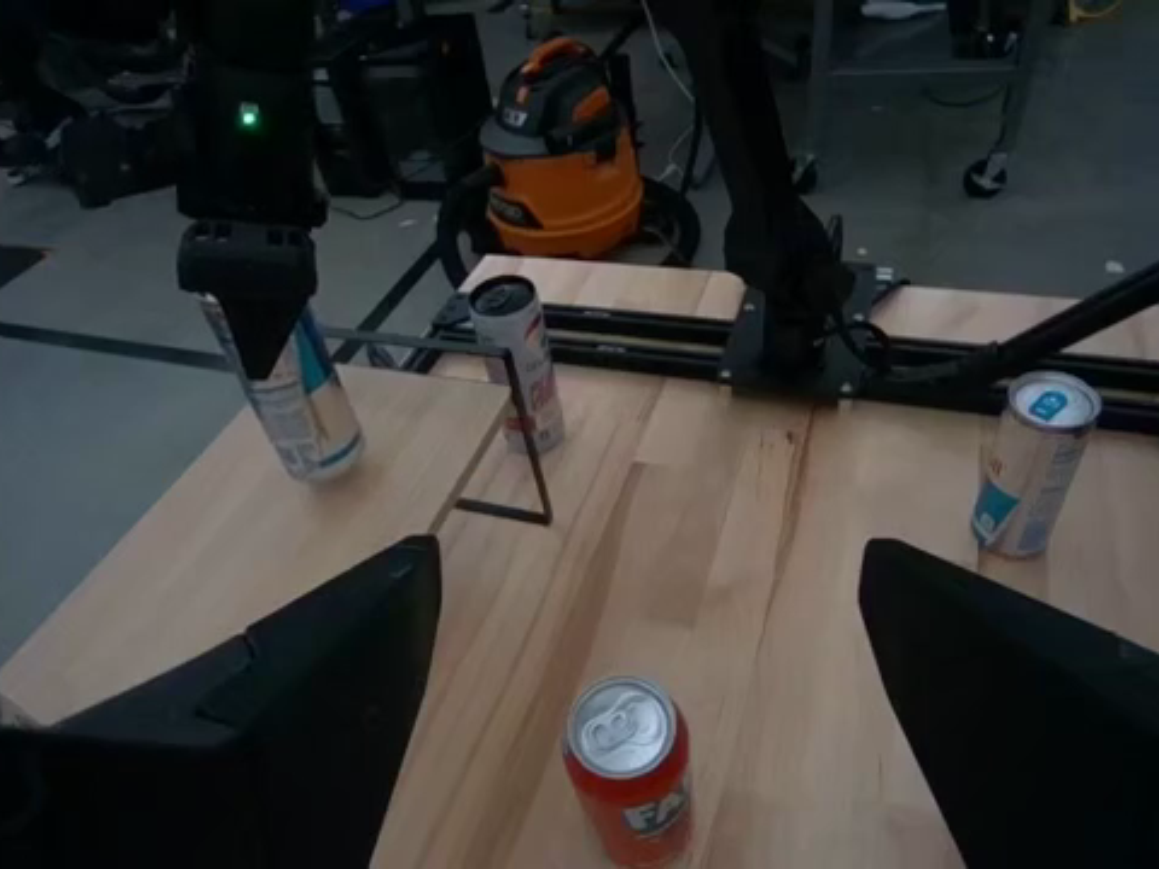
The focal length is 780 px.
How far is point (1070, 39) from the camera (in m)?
3.45
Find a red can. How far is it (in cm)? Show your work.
Position in the image: (626, 732)
Opposite edges: (569, 774), (687, 770)
Apparent size = sqrt((687 - 569)**2 + (774 - 770)**2) = 118 px
Physical size ~ 5.8 cm
Distance from the camera = focal length * physical size / apparent size = 780 * 5.8 / 118 = 38.3 cm
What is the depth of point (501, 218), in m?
2.47
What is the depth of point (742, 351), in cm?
74.2
